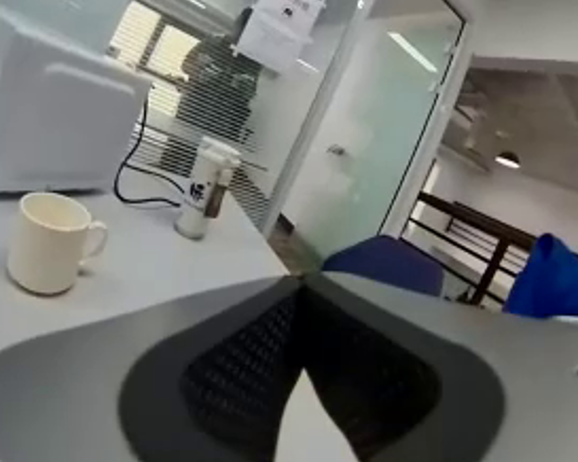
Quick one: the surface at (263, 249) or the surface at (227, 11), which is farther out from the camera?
That would be the surface at (227, 11).

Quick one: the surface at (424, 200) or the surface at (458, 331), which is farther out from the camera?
That would be the surface at (424, 200).

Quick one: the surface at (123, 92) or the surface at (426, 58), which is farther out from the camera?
That would be the surface at (426, 58).

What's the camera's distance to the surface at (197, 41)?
About 1183 mm.

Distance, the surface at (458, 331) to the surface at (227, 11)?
About 1494 mm apart.

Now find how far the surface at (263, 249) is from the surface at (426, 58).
~1990 mm

